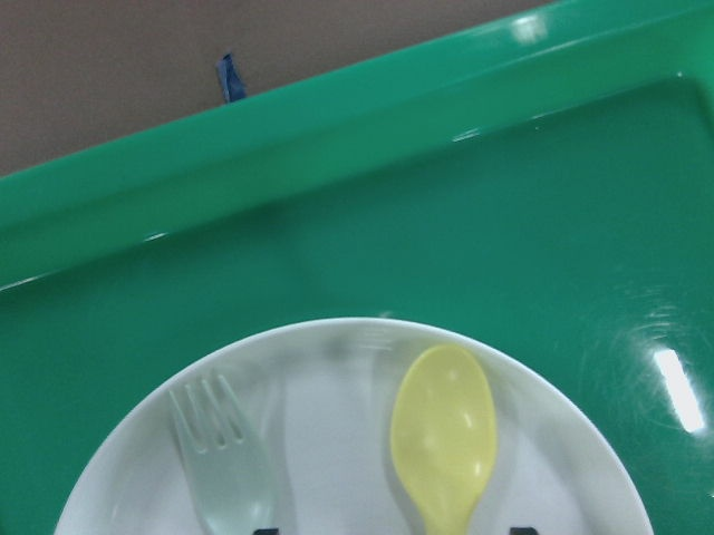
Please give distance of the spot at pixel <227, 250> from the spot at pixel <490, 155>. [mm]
95 millimetres.
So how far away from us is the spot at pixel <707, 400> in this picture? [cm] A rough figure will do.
18 centimetres.
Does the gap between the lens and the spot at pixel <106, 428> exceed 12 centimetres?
Yes.
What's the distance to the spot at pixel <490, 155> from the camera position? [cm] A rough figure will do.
18 centimetres.
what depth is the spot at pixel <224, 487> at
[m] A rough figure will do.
0.17 metres.
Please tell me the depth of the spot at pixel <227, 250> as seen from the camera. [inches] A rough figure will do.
7 inches.
